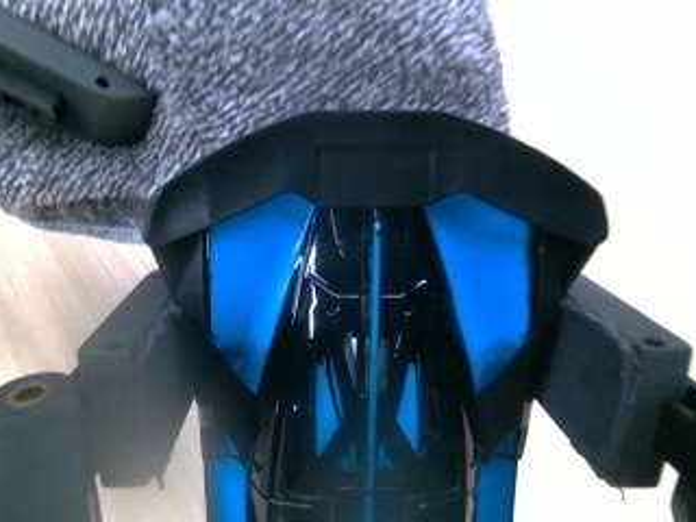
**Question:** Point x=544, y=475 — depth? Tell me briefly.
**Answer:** 182 millimeters from the camera.

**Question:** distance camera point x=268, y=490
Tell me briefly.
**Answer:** 76 millimeters, roughly.

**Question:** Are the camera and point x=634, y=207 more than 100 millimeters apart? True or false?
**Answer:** true

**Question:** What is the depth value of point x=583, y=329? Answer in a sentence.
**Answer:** I'd estimate 71 millimeters.

